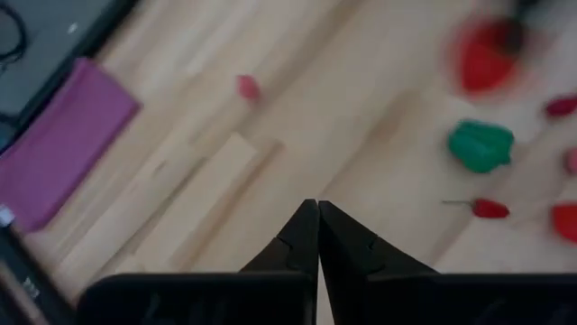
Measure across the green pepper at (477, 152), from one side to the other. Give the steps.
Physical span ≈ 5.0 cm
Edge pixels: (474, 171), (484, 122)
Span in pixels = √((484 - 474)² + (171 - 122)²) = 50 px
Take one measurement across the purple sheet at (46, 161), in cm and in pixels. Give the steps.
Physical span ≈ 22.0 cm
Edge pixels: (9, 209), (111, 80)
Span in pixels = √((111 - 9)² + (209 - 80)²) = 164 px
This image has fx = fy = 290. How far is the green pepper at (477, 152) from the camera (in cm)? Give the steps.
Depth = focal length × physical span / span in pixels = 290 × 5.0 / 50 = 29.0 cm
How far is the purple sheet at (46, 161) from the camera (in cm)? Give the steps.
Depth = focal length × physical span / span in pixels = 290 × 22.0 / 164 = 38.9 cm
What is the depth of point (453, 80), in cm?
32.9
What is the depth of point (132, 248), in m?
0.366
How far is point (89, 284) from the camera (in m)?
0.368
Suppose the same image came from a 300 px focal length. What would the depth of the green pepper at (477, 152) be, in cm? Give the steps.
Depth = focal length × physical span / span in pixels = 300 × 5.0 / 50 = 30.0 cm
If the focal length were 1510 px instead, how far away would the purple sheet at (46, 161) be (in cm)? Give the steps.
Depth = focal length × physical span / span in pixels = 1510 × 22.0 / 164 = 202.6 cm
